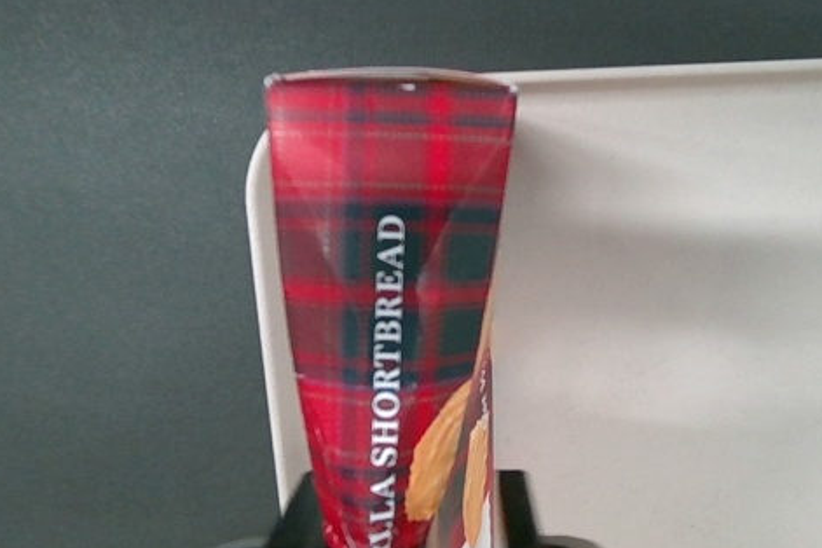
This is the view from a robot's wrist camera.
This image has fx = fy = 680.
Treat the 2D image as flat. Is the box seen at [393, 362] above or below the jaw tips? above
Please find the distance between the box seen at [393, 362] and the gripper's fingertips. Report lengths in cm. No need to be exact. 7 centimetres
